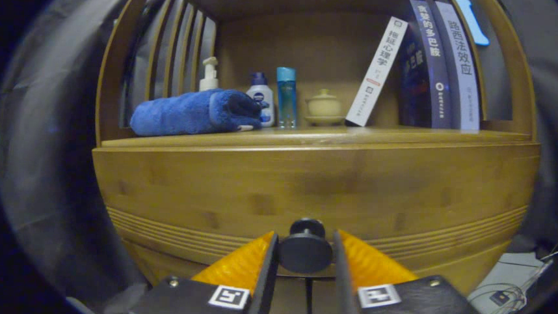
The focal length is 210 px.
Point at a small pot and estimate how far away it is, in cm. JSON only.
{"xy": [323, 105], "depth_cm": 39.4}
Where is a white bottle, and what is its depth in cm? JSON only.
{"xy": [260, 92], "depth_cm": 42.4}
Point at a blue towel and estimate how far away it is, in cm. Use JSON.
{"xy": [216, 110], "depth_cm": 21.7}
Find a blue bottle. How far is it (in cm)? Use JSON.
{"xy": [286, 74], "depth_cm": 40.0}
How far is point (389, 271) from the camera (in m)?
0.086
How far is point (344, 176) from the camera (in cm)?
15.2
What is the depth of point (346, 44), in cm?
46.8
